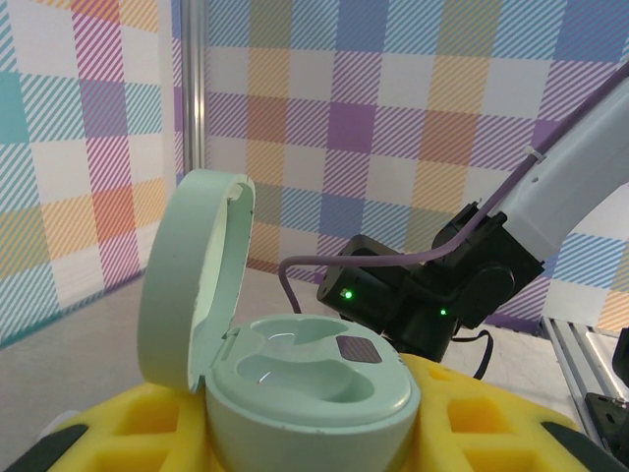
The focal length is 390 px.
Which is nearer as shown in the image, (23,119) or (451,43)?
(23,119)

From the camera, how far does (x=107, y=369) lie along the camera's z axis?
18.88 inches

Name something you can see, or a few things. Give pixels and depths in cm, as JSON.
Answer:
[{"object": "mint charging case", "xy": [310, 378], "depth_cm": 6.9}]

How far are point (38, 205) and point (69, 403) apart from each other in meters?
0.290

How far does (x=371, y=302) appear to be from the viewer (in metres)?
0.324

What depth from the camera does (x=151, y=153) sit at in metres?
0.748

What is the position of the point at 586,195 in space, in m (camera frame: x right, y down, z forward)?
(0.208, -0.032, 0.287)

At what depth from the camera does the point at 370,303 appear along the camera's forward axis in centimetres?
32.4

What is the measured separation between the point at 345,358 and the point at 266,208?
2.550 ft

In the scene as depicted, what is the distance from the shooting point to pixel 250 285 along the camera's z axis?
727 millimetres

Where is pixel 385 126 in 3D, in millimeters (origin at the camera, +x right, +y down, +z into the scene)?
(141, -203, 706)

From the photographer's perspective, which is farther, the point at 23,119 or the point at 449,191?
the point at 449,191

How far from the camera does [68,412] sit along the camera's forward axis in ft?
1.299

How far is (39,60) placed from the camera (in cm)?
51.6

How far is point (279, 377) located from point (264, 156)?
767 mm

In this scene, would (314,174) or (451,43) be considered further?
(314,174)

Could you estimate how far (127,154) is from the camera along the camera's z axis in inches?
27.11

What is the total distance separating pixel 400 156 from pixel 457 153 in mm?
99
